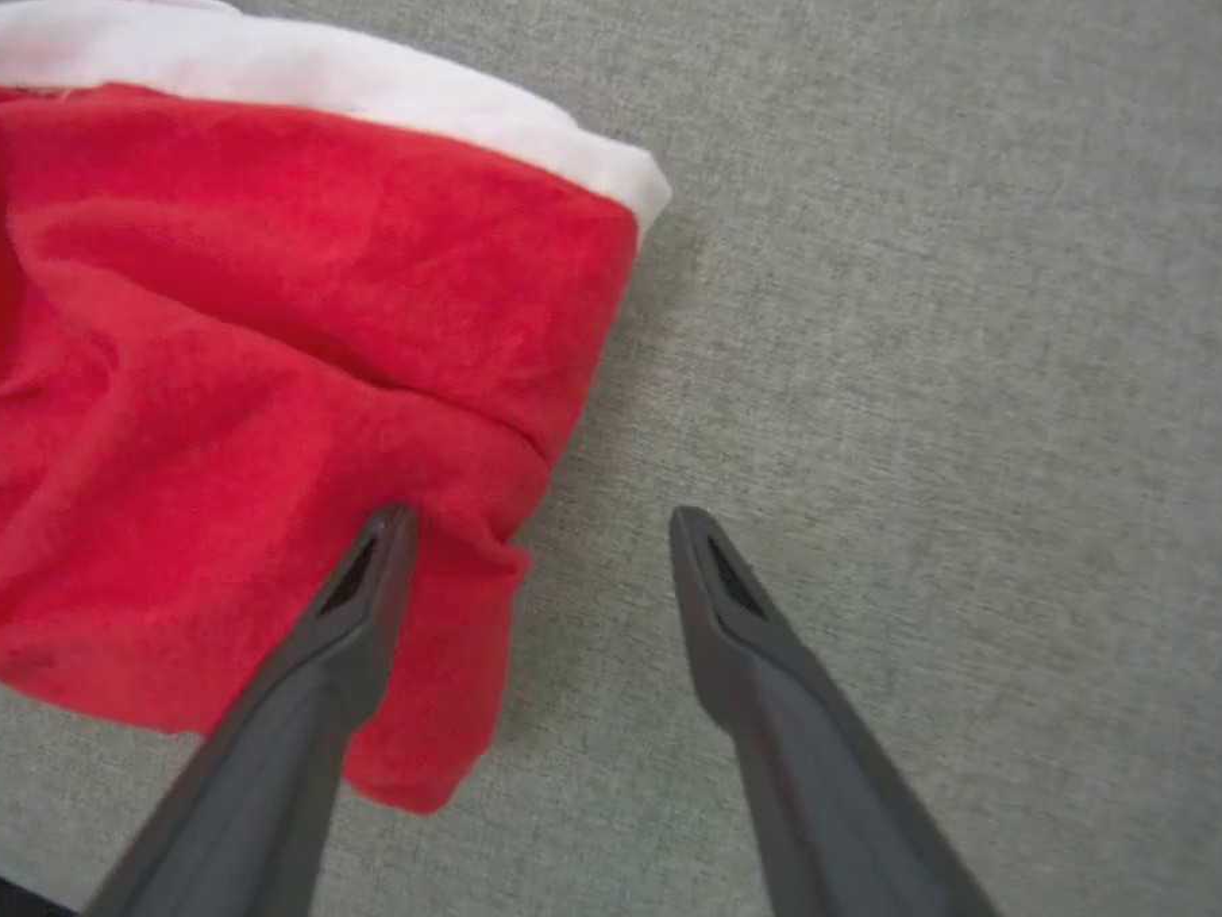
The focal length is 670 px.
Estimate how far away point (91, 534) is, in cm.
12.7
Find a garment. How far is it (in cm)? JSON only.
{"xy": [195, 362], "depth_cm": 12.1}
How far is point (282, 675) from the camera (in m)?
0.07
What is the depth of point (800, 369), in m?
0.15
